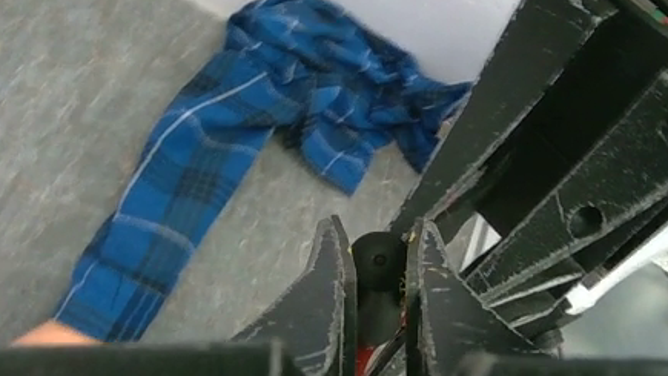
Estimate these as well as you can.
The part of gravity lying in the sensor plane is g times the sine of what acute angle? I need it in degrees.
40 degrees.
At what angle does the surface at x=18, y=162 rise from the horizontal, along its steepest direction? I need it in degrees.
0 degrees.
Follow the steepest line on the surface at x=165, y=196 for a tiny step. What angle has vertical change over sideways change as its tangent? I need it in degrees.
10 degrees.
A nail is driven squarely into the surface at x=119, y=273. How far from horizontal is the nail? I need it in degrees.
75 degrees.
